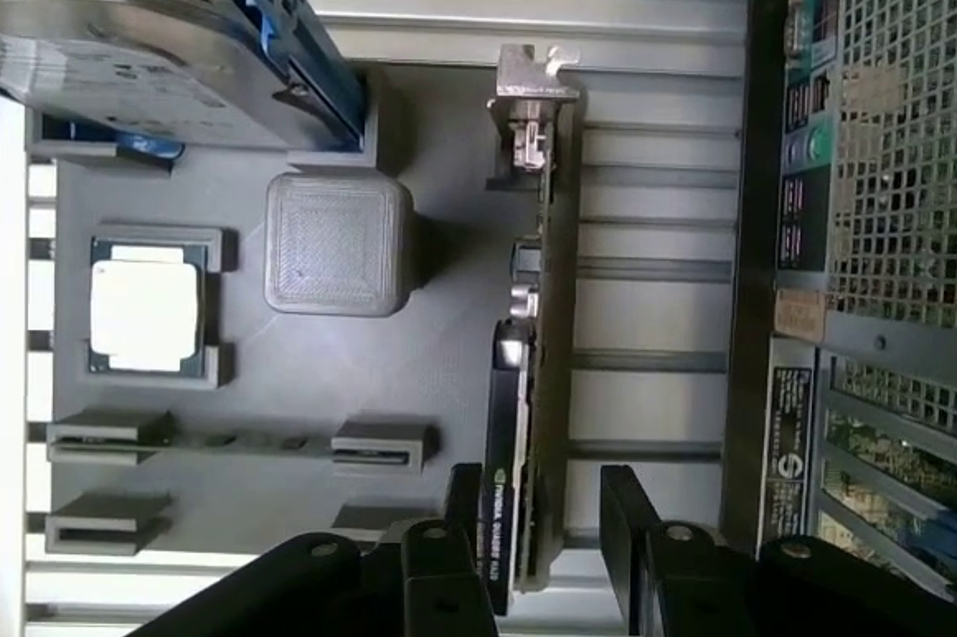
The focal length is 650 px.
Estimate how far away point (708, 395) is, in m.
0.280
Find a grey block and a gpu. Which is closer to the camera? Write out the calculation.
Grey block: pixel (337, 246), depth ≈ 13.2 cm
Gpu: pixel (530, 362), depth ≈ 19.9 cm
Comparison: 13.2 < 19.9
Closer: grey block
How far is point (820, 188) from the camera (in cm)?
22.6
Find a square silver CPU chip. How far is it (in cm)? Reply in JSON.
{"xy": [142, 307], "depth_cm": 25.5}
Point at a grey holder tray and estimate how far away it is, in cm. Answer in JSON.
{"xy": [299, 426], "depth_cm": 27.2}
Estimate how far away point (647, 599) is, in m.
0.105
